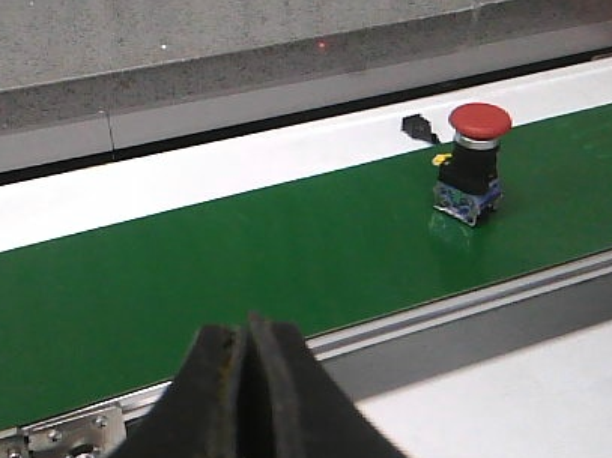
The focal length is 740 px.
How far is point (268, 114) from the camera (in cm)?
74.7
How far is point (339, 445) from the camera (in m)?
0.076
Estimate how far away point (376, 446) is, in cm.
7.6
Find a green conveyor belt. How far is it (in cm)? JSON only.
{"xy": [2, 341], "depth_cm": 43.7}
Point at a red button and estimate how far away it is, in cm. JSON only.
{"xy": [478, 120], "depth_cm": 46.9}
